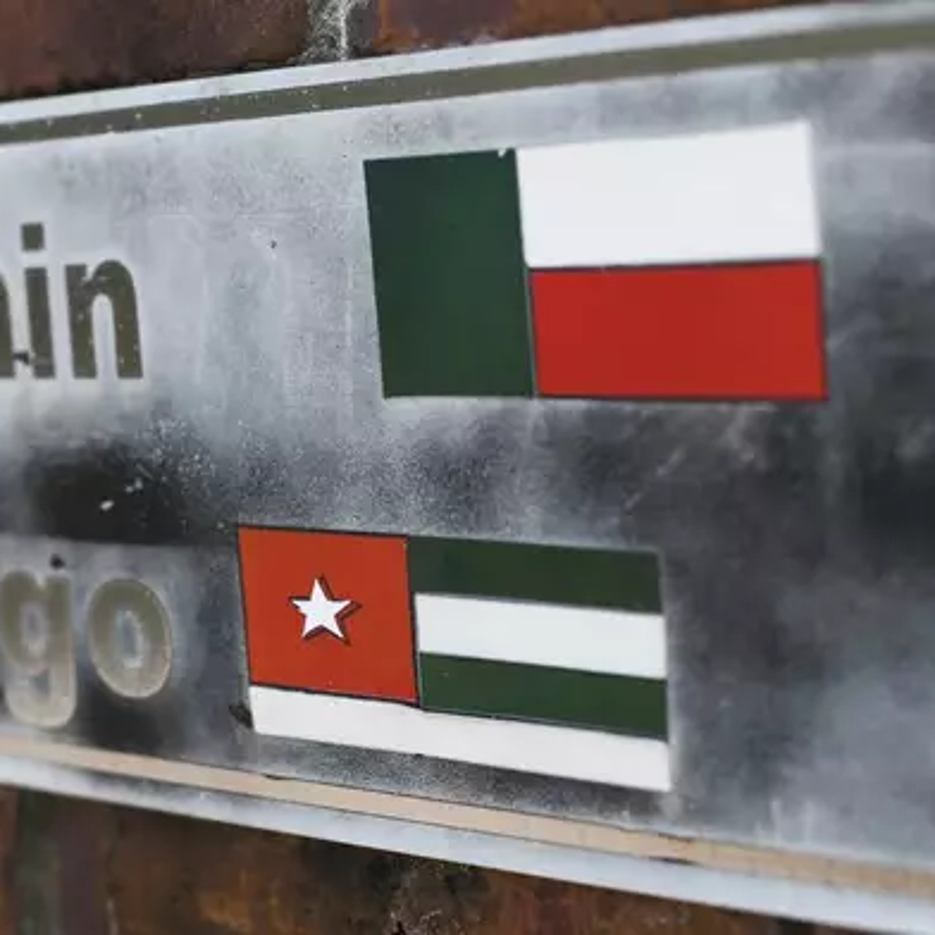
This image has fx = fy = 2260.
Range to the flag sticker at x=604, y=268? About 40 centimetres
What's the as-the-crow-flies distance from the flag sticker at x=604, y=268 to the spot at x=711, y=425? About 3 centimetres
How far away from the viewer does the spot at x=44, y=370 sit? About 47 centimetres
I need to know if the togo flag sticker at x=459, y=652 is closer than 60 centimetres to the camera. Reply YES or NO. YES
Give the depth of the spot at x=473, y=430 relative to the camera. About 42 centimetres
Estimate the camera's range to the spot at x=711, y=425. About 39 centimetres
